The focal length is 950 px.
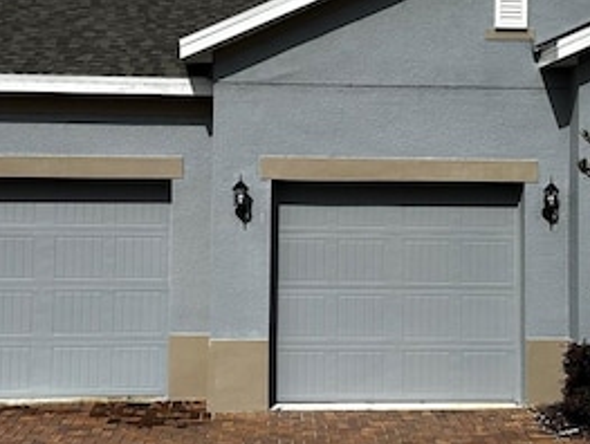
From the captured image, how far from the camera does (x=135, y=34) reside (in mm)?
12148

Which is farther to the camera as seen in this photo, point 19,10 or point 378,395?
point 19,10

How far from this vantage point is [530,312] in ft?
35.0

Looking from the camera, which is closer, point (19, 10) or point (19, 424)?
point (19, 424)

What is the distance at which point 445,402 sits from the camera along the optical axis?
1094cm

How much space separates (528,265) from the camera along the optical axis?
1068 centimetres

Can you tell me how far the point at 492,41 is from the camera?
1063cm

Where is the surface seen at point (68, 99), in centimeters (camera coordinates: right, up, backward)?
(-262, 143, -1104)

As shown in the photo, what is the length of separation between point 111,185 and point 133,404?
256 cm

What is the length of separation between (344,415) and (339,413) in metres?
0.11

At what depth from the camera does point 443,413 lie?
10599mm

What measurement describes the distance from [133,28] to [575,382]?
278 inches

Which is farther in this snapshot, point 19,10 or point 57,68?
point 19,10

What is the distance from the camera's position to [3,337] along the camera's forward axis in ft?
37.0

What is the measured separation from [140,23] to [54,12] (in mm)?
1282

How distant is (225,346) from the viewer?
10.7m

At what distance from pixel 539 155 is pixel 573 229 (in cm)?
93

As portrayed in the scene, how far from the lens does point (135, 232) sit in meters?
11.3

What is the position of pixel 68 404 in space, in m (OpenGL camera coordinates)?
(-2.58, -2.07, -11.13)

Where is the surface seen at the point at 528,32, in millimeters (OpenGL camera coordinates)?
(2678, 2176, -10614)

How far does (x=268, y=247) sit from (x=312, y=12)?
271cm
